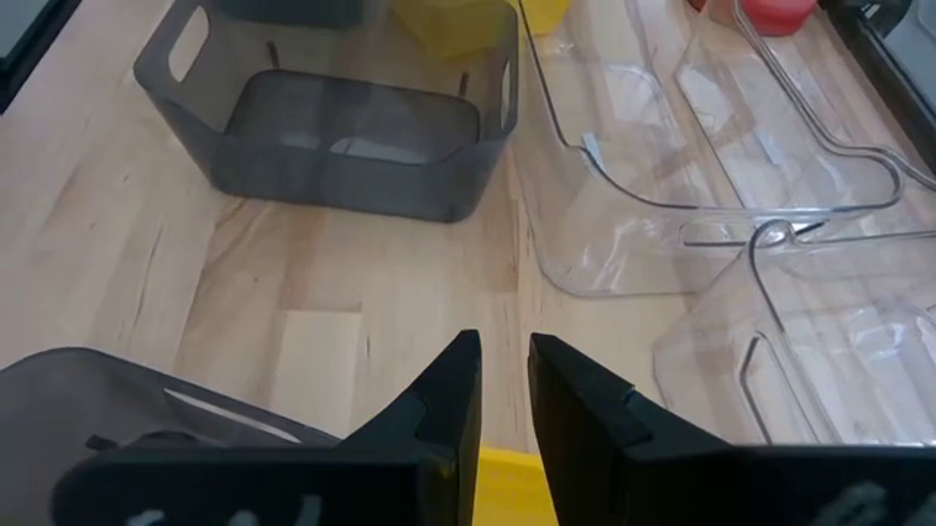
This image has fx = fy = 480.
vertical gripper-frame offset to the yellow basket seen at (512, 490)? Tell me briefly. Looks like 0.105 metres down.
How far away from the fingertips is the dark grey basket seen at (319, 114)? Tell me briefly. I'd put it at 0.292 metres.
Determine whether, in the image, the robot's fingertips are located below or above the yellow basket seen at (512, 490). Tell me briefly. In the image, the robot's fingertips are above the yellow basket seen at (512, 490).
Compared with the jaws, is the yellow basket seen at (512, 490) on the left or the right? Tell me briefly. I'd say right.
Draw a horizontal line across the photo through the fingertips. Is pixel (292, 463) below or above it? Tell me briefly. Pixel (292, 463) appears below the fingertips in the photo.
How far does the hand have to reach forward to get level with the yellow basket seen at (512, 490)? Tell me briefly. I'd say 0.060 metres.
